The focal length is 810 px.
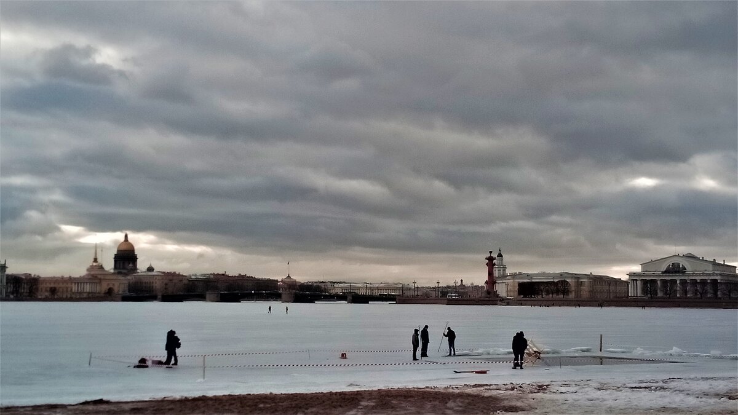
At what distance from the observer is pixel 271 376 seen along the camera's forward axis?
70.5 ft

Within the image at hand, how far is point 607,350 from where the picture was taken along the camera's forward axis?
30250 mm

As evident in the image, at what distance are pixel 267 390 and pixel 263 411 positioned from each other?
122 inches

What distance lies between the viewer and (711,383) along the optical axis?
64.3 ft

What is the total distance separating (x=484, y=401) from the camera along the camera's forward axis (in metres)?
16.6

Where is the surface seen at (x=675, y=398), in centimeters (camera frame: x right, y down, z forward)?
(647, 402, 1719)

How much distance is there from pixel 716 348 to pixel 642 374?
42.0 ft

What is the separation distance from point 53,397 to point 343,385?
6.50m

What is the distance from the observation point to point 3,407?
1605 centimetres

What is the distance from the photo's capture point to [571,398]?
55.8ft

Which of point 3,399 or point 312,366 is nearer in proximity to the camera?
point 3,399

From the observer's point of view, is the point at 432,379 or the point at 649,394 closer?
the point at 649,394

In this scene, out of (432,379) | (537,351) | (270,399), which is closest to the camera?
(270,399)

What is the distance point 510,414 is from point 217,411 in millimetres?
5503

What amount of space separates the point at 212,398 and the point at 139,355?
12.4m

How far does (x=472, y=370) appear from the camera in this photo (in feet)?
76.0

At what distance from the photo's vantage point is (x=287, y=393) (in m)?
18.0

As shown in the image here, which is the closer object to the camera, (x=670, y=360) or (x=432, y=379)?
(x=432, y=379)

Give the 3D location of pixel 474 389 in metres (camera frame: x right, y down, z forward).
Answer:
(2.38, 4.11, 18.39)

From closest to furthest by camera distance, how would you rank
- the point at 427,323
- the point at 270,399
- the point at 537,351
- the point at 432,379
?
the point at 270,399 < the point at 432,379 < the point at 537,351 < the point at 427,323

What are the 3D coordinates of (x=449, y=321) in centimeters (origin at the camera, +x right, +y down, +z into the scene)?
(628, 890, 6372)

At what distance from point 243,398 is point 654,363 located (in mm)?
14641

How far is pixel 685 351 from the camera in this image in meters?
31.0
